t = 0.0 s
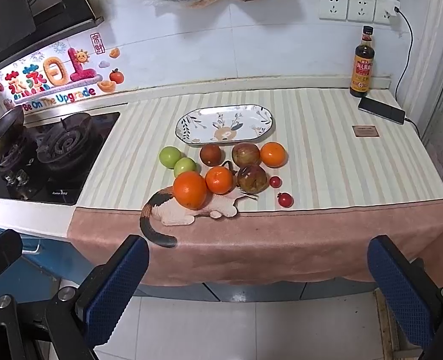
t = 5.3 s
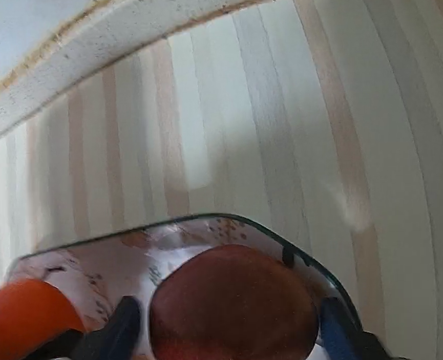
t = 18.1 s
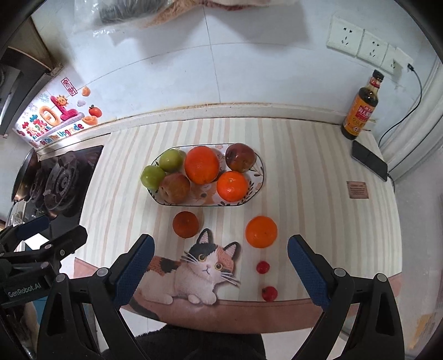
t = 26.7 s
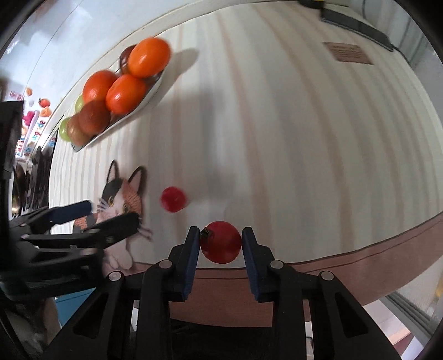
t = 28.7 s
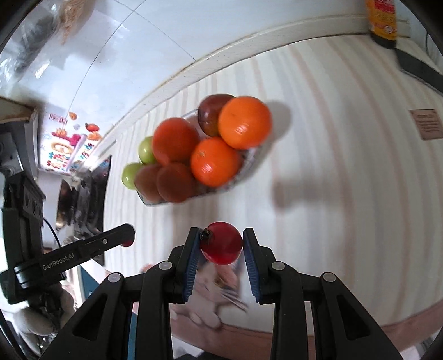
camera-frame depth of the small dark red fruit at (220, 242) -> Approximately 0.113 meters
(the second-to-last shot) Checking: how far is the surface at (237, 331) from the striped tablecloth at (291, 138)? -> Approximately 0.218 meters
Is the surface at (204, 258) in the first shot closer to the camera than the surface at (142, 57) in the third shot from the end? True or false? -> False
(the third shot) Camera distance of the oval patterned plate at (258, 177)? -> Approximately 0.368 meters
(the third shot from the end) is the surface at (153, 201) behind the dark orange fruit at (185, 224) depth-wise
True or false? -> True
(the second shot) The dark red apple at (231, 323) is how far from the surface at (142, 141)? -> Approximately 0.133 meters
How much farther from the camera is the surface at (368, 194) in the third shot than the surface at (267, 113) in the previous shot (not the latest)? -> 0.172 meters
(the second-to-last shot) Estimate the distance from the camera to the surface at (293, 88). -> Approximately 0.158 meters
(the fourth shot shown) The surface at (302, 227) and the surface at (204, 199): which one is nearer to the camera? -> The surface at (302, 227)
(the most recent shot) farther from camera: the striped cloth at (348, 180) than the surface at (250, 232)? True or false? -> True
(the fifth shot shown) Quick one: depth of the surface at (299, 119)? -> Approximately 0.212 meters
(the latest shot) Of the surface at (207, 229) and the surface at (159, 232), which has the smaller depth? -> The surface at (207, 229)
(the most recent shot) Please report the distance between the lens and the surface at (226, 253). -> Approximately 0.112 meters
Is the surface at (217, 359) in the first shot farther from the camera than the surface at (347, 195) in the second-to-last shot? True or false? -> True
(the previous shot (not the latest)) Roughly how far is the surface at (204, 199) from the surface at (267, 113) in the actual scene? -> Approximately 0.111 meters
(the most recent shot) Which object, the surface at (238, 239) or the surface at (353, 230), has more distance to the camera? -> The surface at (353, 230)
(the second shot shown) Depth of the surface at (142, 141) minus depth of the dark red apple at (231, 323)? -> Approximately 0.102 meters
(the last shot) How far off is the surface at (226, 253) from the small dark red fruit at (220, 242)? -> Approximately 0.009 meters
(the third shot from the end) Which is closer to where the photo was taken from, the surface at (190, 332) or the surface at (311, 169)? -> The surface at (190, 332)
